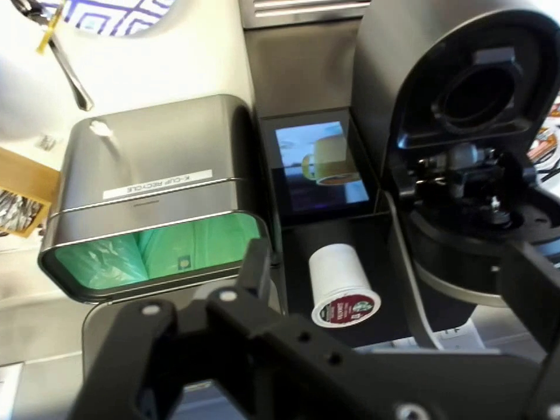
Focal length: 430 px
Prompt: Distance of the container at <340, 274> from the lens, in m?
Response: Approx. 0.30 m

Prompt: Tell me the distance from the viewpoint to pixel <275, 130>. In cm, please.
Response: Approx. 36 cm

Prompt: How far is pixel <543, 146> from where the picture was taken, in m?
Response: Approx. 0.39 m

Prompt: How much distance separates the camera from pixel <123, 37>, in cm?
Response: Approx. 51 cm

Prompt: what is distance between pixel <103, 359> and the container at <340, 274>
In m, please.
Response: Approx. 0.22 m

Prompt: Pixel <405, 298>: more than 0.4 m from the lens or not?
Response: No

